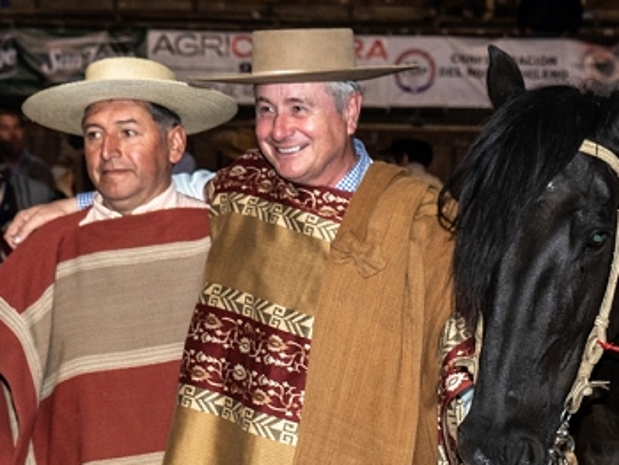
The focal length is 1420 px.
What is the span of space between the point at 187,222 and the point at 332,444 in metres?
0.74

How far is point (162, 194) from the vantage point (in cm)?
361

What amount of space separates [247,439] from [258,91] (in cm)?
79

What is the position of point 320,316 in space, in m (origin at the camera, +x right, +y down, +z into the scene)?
(0.02, 0.18, 3.09)

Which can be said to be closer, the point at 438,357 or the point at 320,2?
the point at 438,357

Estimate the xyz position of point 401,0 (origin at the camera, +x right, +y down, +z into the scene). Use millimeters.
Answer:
(1236, -3103, 19059)

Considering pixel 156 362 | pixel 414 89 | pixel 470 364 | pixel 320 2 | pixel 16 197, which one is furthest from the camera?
pixel 320 2

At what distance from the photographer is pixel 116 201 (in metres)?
3.56

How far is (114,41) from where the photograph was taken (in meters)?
16.2

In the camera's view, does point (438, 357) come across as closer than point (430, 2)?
Yes

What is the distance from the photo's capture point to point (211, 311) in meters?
3.26

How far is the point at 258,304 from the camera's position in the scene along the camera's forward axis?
3.16 m

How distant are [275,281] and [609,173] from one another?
2.58 ft

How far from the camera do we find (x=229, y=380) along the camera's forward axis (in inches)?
126

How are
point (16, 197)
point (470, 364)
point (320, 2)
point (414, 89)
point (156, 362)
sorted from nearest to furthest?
point (470, 364), point (156, 362), point (16, 197), point (414, 89), point (320, 2)

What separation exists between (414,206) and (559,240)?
19.1 inches

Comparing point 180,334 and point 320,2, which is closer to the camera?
point 180,334

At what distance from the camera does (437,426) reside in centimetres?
316

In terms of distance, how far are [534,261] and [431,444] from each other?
640mm

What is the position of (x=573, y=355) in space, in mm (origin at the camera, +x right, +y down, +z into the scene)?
(517, 242, 2750)

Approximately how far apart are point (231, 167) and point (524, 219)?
94 cm

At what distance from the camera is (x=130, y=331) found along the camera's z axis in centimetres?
349

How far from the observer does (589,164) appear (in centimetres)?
281
